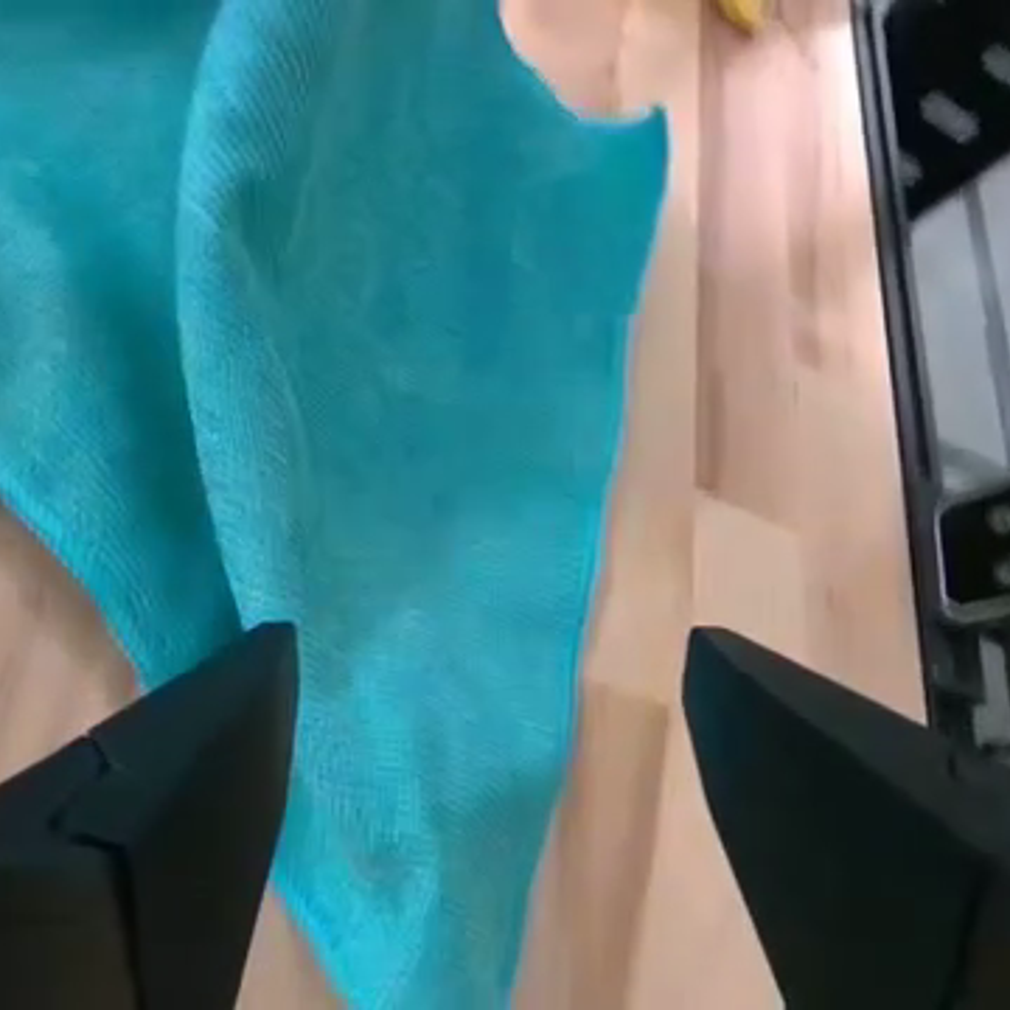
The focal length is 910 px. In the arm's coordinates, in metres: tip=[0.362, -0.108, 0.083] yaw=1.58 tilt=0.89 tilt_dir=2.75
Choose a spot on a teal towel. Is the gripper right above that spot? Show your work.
Teal towel: pixel (217, 242)
Spot straight below the gripper: (261, 791)
Error right in the picture ≈ -0.030 m
Error up in the picture ≈ 0.114 m
Picture right, in the arm's axes = (cos(yaw), sin(yaw)) = (cos(1.58), sin(1.58)) = (-0.009, 1.000)
Picture up, in the arm's axes = (-sin(yaw), cos(yaw)) = (-1.000, -0.009)
Move = error right × picture right + error up × picture up = -0.030 × (-0.009, 1.000) + 0.114 × (-1.000, -0.009) = (-0.114, -0.031) m
New position = tip + move = (0.362, -0.108) + (-0.114, -0.031) = (0.248, -0.139) m
Distance to move = √((-0.114)² + (-0.031)²) = 0.118 m
Lined up (within 0.02 m)? 0.118 ≥ 0.02, so no
